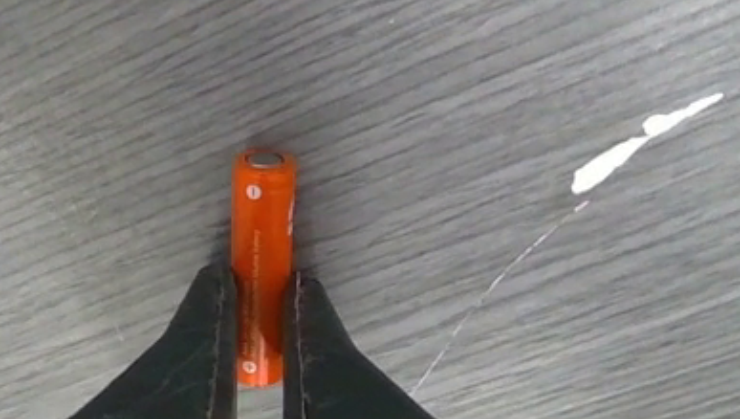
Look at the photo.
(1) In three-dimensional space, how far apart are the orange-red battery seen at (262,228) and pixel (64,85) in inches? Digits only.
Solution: 1.6
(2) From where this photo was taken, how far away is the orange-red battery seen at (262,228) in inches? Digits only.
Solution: 5.3
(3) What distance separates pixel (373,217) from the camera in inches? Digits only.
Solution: 5.7
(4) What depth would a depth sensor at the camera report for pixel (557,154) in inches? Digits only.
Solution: 5.5
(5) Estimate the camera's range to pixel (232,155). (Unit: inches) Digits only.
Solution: 5.4
